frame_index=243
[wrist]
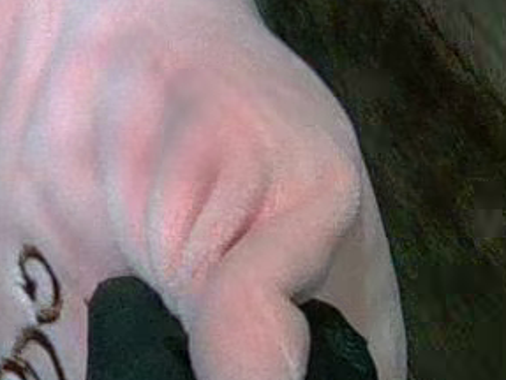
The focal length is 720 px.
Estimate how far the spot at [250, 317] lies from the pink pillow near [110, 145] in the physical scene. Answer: About 4.0 centimeters.
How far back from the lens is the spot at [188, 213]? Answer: About 8.2 centimeters.
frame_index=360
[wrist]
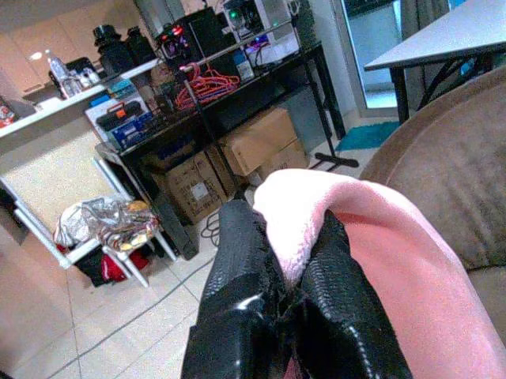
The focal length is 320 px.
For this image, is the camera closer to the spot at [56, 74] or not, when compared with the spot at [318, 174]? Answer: No.
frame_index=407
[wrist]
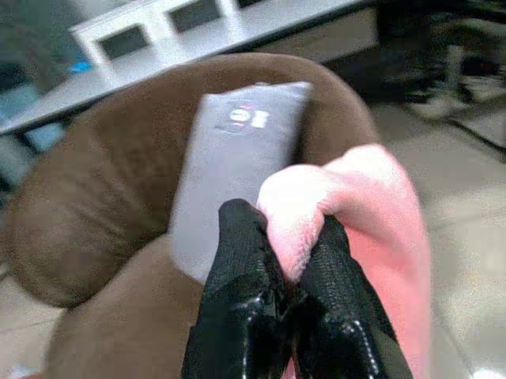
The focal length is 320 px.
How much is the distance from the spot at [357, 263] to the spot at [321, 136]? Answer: About 51.3 centimeters.
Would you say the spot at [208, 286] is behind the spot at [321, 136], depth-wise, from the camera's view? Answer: No.
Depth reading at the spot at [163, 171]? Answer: About 80.2 centimeters.
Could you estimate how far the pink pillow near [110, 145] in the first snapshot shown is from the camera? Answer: About 9.8 centimeters.
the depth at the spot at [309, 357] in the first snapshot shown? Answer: About 6.9 centimeters.
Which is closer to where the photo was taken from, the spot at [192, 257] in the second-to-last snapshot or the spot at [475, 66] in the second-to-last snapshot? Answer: The spot at [475, 66] in the second-to-last snapshot.
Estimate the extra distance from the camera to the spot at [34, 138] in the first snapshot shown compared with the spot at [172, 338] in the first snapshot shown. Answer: About 3.6 centimeters.
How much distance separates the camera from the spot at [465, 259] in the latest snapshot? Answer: About 90.1 centimeters.
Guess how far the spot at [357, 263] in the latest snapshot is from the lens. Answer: About 6.4 centimeters.
